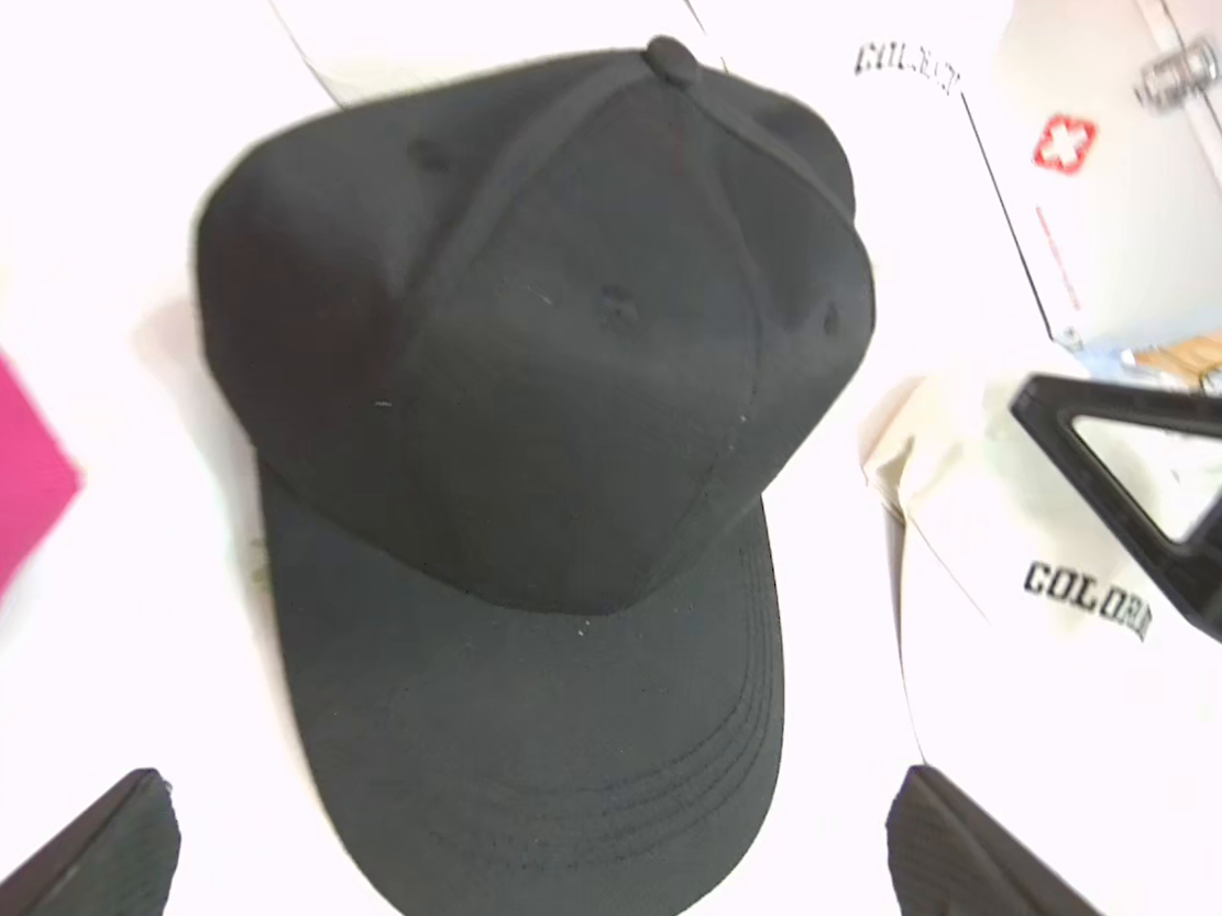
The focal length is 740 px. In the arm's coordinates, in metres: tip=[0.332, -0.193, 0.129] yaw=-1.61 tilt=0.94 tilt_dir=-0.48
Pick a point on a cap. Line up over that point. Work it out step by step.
Cap: pixel (537, 274)
Spot straight below the gripper: (310, 745)
Gap right in the image ≈ 0.015 m
Gap up in the image ≈ 0.091 m
Image right, in the arm's axes = (cos(yaw), sin(yaw)) = (cos(-1.61), sin(-1.61)) = (-0.039, -0.999)
Image up, in the arm's axes = (-sin(yaw), cos(yaw)) = (0.999, -0.039)
Move = gap right · image right + gap up · image up = 0.015 · (-0.039, -0.999) + 0.091 · (0.999, -0.039) = (0.090, -0.019) m
New position = tip + move = (0.332, -0.193) + (0.090, -0.019) = (0.422, -0.212) m
Length of the move = √(0.090² + (-0.019)²) = 0.092 m
Lined up before moving (within 0.02 m)? 0.092 ≥ 0.02, so no
